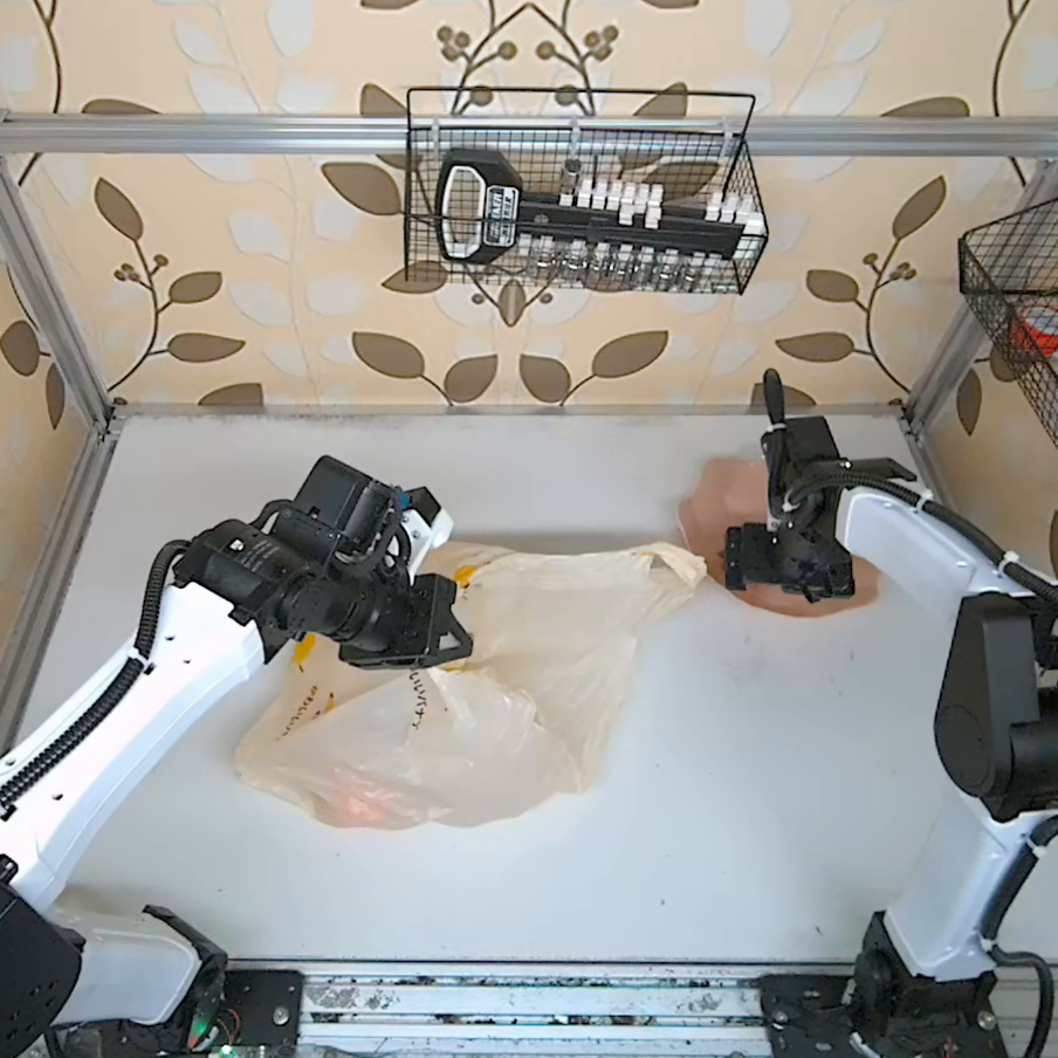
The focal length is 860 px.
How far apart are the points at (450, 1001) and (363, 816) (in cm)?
17.6
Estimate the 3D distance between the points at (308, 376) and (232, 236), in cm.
23.4
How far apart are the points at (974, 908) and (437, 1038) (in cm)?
44.5
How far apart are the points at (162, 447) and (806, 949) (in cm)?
97.9
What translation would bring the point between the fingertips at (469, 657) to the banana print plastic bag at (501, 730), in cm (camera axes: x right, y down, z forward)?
2.6, 5.8, -2.1
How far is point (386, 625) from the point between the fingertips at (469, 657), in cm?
12.3
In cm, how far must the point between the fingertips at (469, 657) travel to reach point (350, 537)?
19.3
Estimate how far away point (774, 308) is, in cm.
112.4
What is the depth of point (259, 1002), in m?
0.76
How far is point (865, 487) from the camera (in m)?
0.67
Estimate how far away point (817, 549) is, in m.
0.78
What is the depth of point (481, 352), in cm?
117.3
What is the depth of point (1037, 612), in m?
0.54
